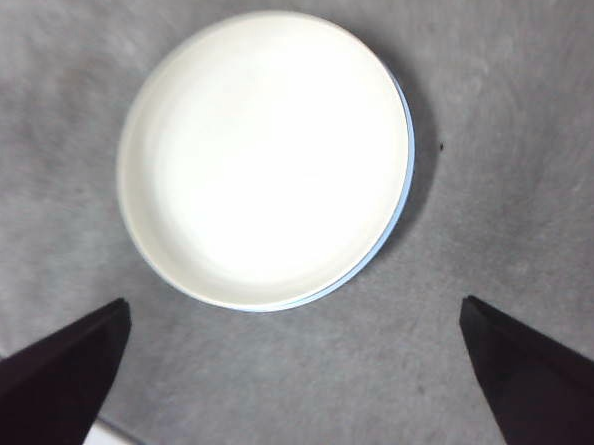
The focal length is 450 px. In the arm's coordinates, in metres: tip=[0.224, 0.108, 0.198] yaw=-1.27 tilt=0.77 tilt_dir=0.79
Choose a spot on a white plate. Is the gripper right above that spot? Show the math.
White plate: at (265, 150)
Where the gripper would land: (410, 328)
Gap right in the picture ≈ -0.093 m
Gap up in the picture ≈ 0.123 m
Picture right, in the arm's axes = (cos(yaw), sin(yaw)) = (cos(-1.27), sin(-1.27)) = (0.296, -0.955)
Picture up, in the arm's axes = (-sin(yaw), cos(yaw)) = (0.955, 0.296)
Move = gap right × picture right + gap up × picture up = -0.093 × (0.296, -0.955) + 0.123 × (0.955, 0.296) = (0.090, 0.125) m
New position = tip + move = (0.224, 0.108) + (0.090, 0.125) = (0.314, 0.233) m
Distance to move = √(0.090² + 0.125²) = 0.154 m
Lined up (within 0.02 m)? 0.154 ≥ 0.02, so no
